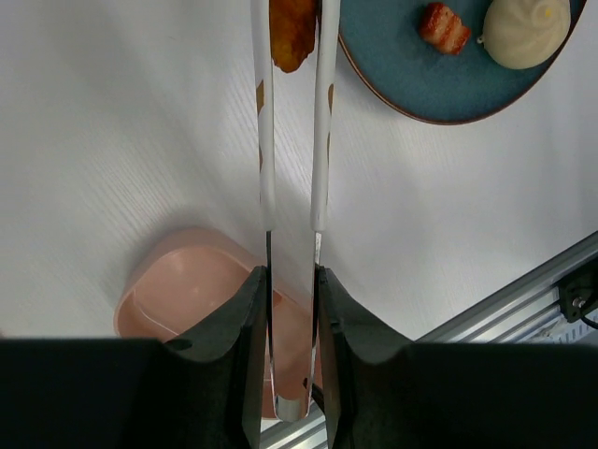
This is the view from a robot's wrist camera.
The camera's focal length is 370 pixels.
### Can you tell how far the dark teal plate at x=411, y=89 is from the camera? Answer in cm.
26.8

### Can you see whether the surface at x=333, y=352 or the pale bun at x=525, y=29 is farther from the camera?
pale bun at x=525, y=29

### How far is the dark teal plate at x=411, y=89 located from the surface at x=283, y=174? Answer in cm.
11.4

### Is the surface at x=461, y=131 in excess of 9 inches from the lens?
Yes.

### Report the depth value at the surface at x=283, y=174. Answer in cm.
28.4

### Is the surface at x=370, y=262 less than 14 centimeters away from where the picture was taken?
No.

